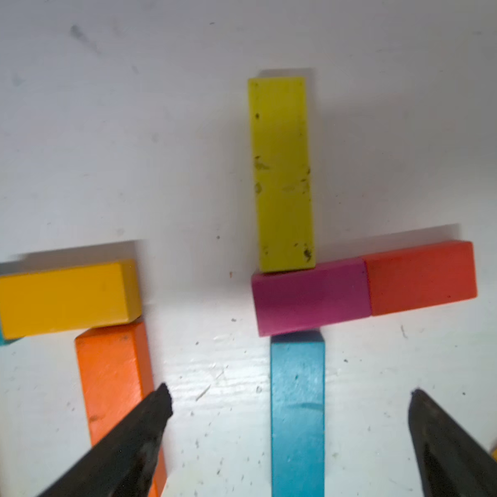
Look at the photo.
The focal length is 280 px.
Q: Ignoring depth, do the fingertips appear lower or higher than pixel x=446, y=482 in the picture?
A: higher
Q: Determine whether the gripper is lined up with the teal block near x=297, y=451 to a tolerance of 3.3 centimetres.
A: nope
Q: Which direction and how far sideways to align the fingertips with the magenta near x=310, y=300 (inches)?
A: right: 0.6
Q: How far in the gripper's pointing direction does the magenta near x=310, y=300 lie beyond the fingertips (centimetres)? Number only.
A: 5.4
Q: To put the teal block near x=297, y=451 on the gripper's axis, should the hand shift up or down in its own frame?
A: down
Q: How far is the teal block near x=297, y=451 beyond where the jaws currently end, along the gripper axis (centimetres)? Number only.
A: 2.5
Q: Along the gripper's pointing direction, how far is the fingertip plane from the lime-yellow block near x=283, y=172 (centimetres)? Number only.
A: 7.4
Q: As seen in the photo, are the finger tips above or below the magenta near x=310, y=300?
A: below
